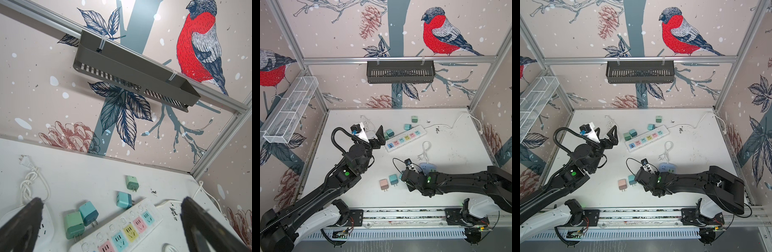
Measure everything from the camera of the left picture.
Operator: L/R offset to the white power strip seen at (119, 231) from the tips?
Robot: Maybe 2.6 centimeters right.
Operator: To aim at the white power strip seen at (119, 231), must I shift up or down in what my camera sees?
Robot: The answer is down.
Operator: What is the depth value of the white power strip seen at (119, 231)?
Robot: It's 37.2 centimeters away.
